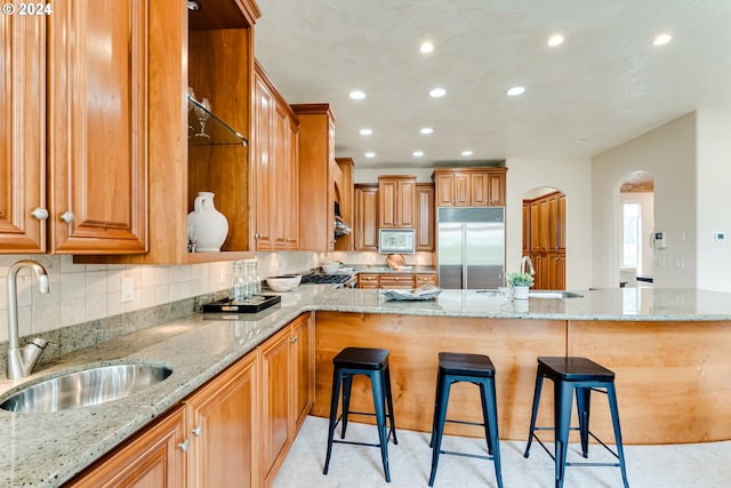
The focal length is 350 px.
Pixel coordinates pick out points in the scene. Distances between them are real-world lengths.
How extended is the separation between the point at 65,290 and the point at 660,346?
10.6ft

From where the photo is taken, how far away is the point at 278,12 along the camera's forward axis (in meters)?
2.29

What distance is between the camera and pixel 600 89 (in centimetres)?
344

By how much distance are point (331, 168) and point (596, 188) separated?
4.84m

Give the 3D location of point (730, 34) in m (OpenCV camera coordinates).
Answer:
(2.66, -1.53, 2.55)

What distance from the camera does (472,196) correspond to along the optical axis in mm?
6082

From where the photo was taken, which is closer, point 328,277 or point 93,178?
point 93,178

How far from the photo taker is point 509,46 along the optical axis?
2682 mm

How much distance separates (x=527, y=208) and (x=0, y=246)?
8.81 m

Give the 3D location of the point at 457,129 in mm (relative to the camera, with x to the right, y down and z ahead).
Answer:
(1211, -1504, 4609)

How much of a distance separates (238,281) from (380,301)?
101 centimetres

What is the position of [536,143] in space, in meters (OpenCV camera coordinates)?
(2.56, -1.50, 5.24)

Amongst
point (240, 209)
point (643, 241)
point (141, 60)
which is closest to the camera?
point (141, 60)

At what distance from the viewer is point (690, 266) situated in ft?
13.0

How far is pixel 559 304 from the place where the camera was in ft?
7.74

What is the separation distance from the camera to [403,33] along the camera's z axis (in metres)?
2.52

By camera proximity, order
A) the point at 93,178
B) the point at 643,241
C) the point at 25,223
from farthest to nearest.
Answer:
the point at 643,241
the point at 93,178
the point at 25,223

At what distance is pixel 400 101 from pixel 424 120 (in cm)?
67

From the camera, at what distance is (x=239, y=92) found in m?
1.96

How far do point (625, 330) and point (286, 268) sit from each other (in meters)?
3.25

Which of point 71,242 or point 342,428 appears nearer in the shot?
point 71,242

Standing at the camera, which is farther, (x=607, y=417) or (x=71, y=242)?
(x=607, y=417)

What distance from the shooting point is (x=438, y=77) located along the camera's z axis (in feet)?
10.4
